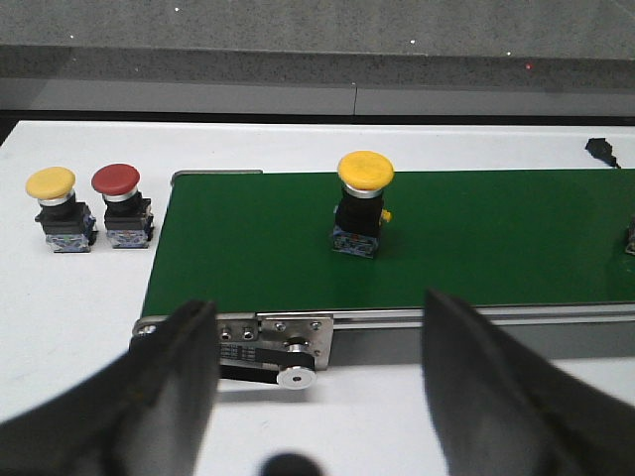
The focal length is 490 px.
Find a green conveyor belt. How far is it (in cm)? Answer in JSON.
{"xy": [510, 237], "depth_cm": 38.6}
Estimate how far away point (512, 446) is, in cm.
7.6
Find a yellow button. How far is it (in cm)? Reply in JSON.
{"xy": [364, 169], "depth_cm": 32.2}
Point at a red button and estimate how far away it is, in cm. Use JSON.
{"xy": [115, 178], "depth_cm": 41.6}
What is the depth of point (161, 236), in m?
0.379
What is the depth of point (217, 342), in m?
0.112
